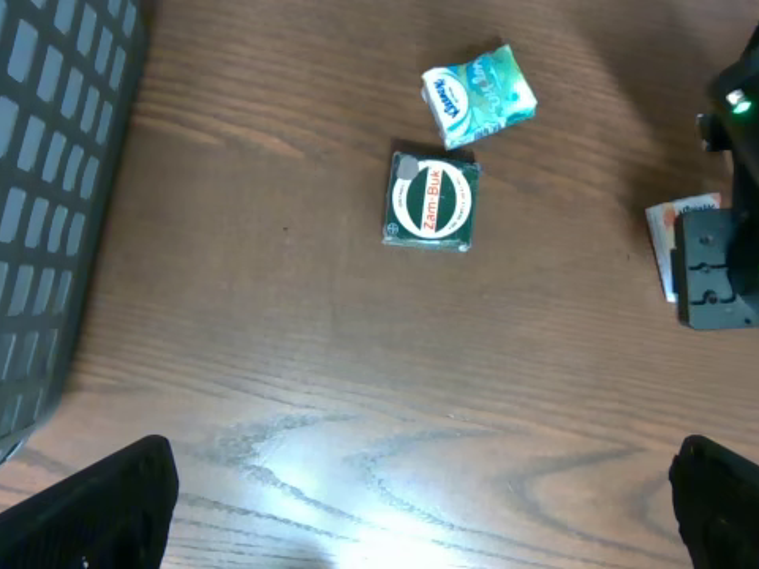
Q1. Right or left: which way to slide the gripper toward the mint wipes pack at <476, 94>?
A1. right

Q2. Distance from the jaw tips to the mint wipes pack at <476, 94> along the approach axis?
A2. 30.9 cm

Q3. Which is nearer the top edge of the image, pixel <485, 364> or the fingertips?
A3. pixel <485, 364>

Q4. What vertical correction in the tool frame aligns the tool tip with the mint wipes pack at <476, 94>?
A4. up by 3.5 cm

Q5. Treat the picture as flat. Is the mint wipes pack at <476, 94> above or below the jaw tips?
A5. above

